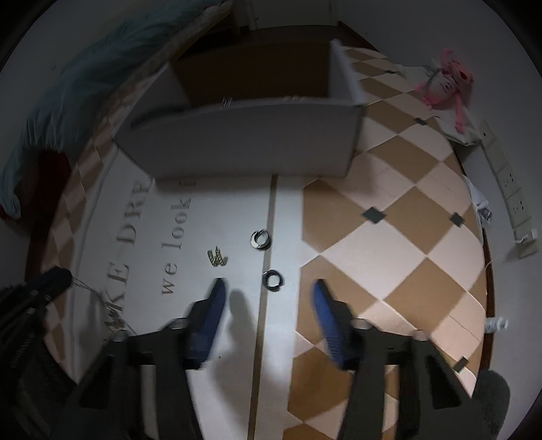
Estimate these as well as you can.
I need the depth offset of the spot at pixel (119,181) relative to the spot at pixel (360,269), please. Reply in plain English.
2.7 in more distance.
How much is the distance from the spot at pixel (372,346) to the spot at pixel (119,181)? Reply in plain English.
It's about 10.8 in.
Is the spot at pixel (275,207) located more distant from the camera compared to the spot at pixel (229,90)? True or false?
False.
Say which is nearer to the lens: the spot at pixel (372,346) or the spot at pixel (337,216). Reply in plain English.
Going with the spot at pixel (372,346).
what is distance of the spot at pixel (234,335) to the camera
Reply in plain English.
Roughly 4.9 in from the viewpoint.
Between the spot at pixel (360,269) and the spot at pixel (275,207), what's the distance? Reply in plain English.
Estimated: 2.9 in.
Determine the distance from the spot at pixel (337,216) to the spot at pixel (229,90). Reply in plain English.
It's about 7.3 in.
